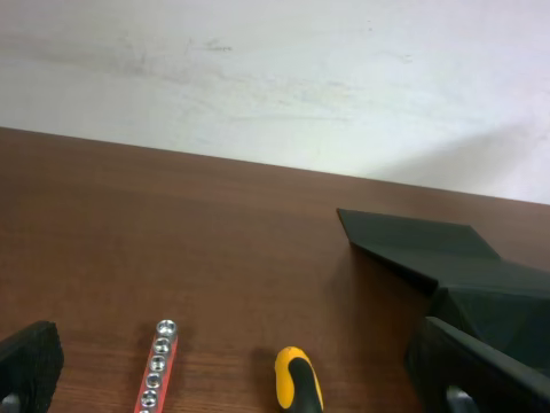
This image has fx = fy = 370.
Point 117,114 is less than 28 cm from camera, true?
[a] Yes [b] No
b
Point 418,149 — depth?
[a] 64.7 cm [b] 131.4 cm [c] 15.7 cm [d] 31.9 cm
a
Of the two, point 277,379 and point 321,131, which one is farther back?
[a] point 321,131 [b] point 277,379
a
